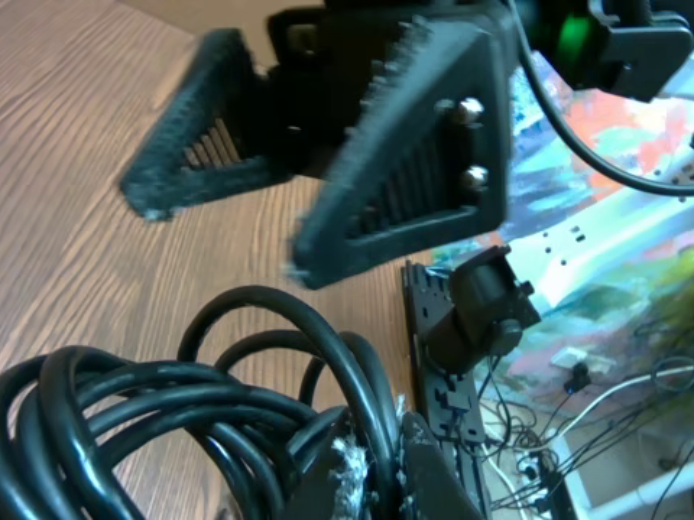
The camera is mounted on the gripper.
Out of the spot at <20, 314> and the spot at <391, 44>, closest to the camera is the spot at <391, 44>.
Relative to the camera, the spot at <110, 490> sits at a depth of 0.088 meters.
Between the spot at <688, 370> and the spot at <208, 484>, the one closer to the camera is the spot at <208, 484>.
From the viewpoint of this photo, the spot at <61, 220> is 0.473 meters away.
